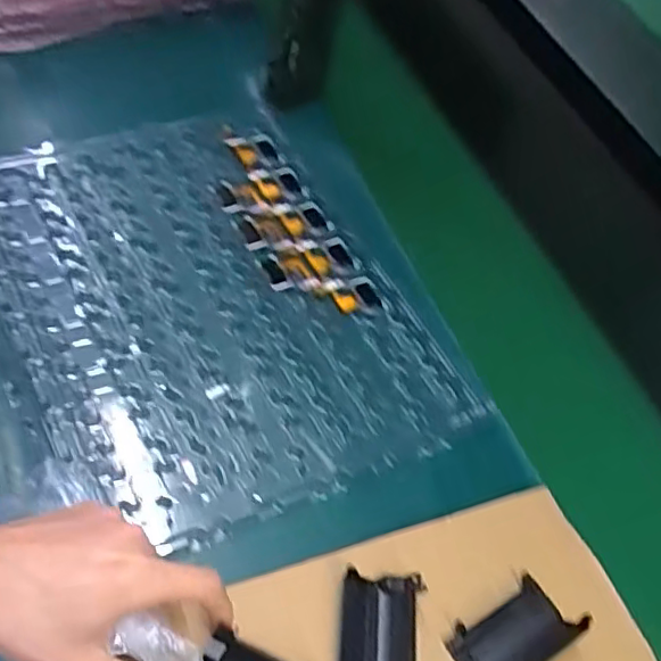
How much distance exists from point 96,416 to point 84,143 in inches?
10.58

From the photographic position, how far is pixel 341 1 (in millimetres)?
633

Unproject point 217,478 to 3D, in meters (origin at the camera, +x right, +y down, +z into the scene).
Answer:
(-0.074, 0.098, 0.422)

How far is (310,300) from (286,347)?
0.05m

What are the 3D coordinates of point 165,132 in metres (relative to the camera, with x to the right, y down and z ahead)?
(-0.147, -0.163, 0.623)

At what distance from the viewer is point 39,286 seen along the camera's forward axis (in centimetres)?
50.0

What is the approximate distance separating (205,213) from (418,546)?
0.32 m

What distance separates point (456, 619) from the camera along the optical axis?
1.231ft

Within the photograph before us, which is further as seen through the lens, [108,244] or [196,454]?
[108,244]

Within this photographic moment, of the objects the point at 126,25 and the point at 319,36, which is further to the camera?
the point at 126,25

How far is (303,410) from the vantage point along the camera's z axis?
1.538ft

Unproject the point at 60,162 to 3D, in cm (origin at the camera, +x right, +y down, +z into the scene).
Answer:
(-22.5, -13.2, 57.7)

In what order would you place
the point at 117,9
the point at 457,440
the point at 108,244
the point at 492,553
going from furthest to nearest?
the point at 117,9
the point at 108,244
the point at 457,440
the point at 492,553

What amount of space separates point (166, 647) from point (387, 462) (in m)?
0.21

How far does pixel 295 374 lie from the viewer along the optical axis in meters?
0.49

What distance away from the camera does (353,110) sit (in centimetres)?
70.7

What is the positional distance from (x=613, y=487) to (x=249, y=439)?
0.80m

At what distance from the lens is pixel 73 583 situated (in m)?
0.28

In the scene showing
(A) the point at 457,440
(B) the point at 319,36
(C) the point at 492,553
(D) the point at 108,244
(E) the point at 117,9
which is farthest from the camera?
(E) the point at 117,9

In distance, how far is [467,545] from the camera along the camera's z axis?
407 millimetres

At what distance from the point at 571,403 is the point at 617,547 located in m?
0.28

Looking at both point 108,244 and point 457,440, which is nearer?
point 457,440

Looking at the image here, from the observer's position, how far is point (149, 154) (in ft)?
1.97
